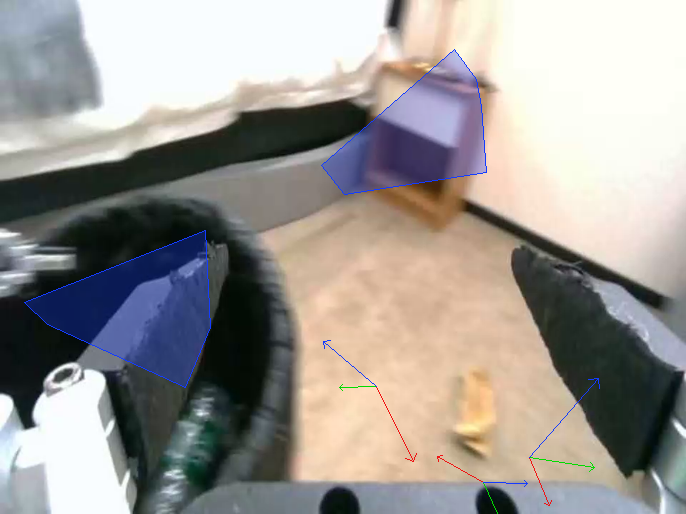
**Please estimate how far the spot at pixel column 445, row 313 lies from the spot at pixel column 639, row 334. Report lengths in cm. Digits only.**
103

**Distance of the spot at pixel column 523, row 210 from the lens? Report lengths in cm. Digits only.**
154

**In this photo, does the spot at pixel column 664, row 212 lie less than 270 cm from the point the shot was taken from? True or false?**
true

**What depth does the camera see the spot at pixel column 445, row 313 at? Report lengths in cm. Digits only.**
107

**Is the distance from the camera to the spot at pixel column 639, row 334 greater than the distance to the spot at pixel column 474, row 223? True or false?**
false

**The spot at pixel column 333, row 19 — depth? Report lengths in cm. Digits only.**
114

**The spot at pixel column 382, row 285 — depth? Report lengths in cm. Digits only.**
112

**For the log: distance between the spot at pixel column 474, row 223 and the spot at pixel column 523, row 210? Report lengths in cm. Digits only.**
21

